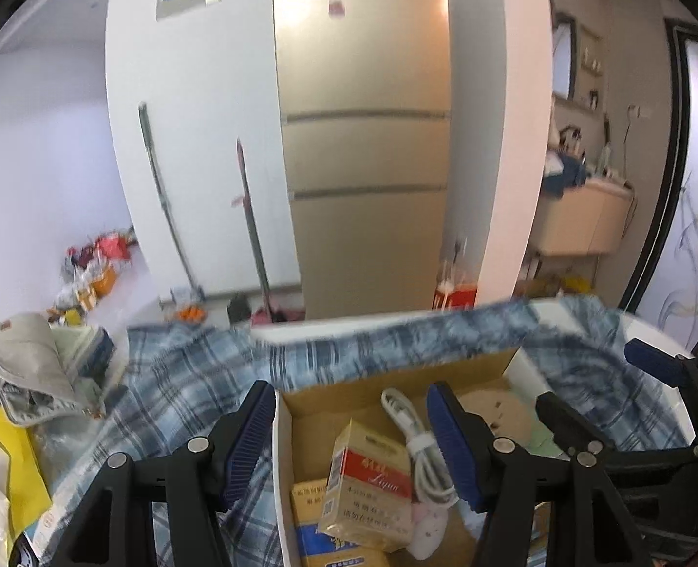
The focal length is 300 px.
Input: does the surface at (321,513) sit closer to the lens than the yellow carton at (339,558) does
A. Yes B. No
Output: B. No
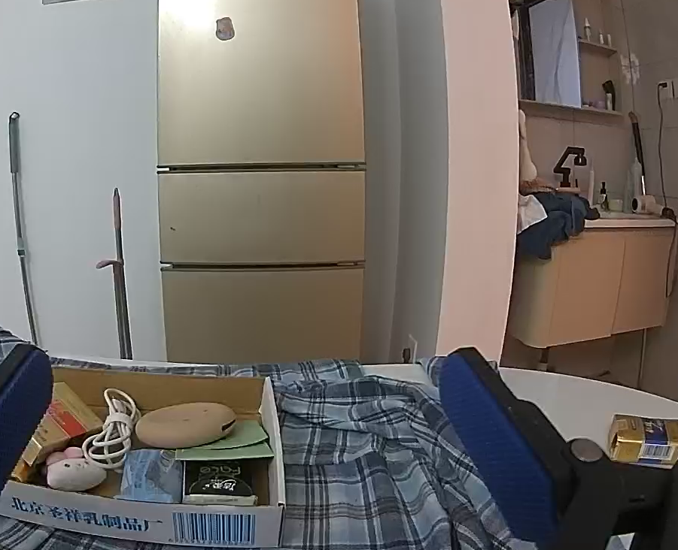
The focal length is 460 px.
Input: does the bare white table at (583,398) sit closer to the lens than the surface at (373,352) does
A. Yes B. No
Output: A. Yes
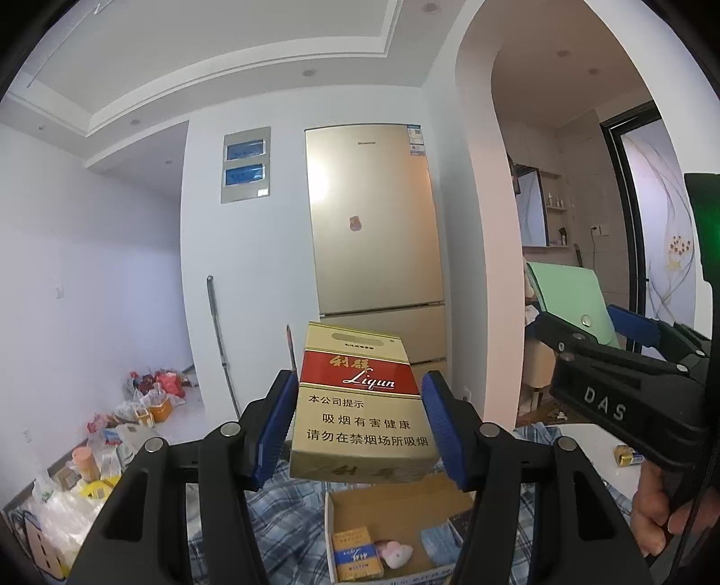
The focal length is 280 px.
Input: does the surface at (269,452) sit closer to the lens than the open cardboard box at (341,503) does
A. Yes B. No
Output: A. Yes
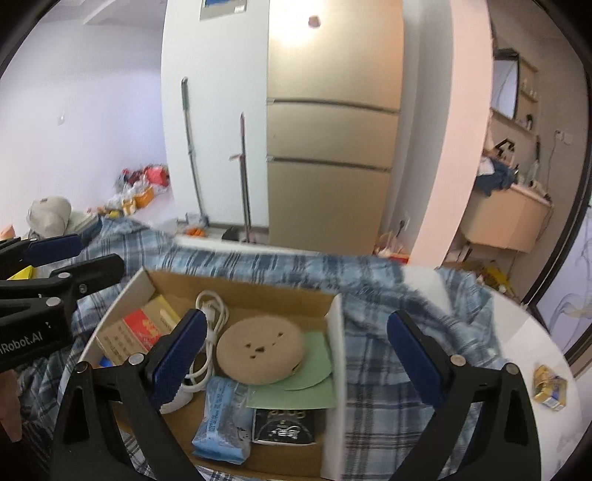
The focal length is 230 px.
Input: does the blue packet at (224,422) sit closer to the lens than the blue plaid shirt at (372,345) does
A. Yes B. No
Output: A. Yes
